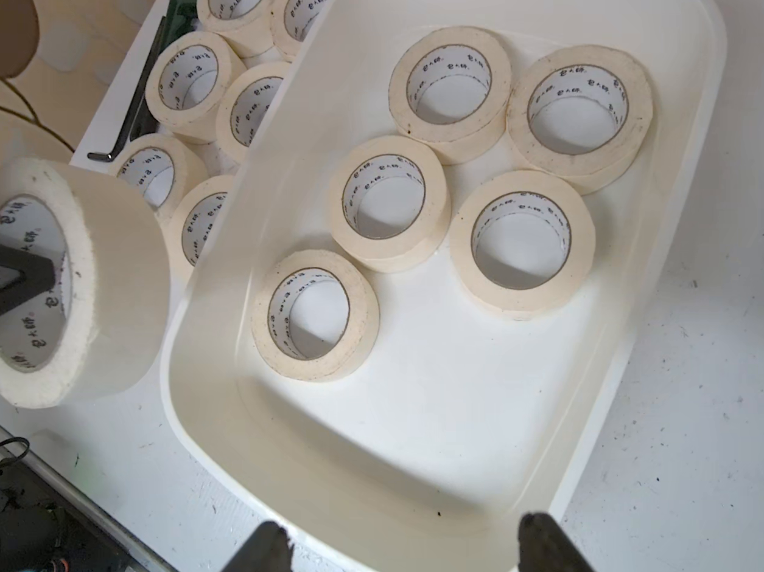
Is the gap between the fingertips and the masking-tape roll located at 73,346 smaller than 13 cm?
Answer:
no
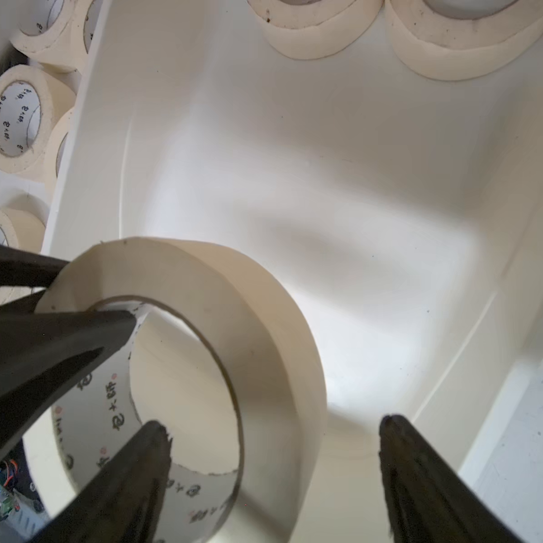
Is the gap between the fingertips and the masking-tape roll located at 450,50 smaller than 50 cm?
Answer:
yes
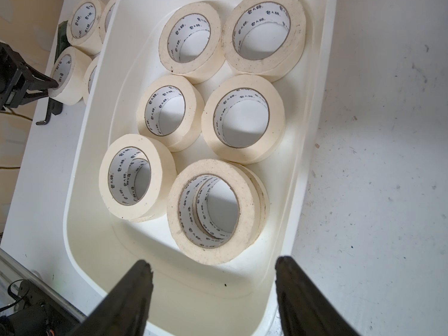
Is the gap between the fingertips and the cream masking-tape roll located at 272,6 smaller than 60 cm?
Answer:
yes
